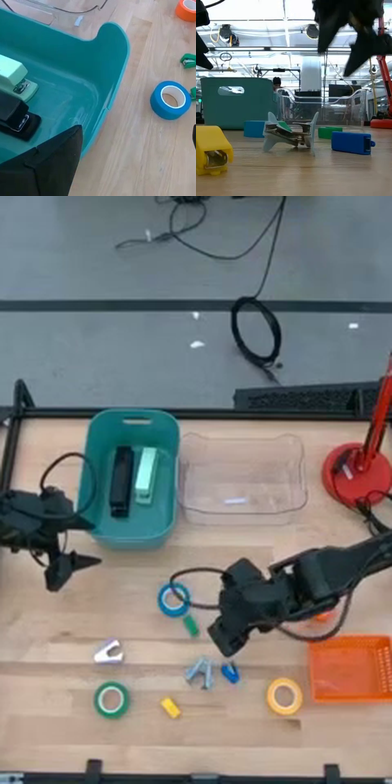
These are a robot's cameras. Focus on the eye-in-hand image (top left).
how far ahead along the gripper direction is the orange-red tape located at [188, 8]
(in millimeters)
360
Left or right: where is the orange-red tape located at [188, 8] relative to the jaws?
right
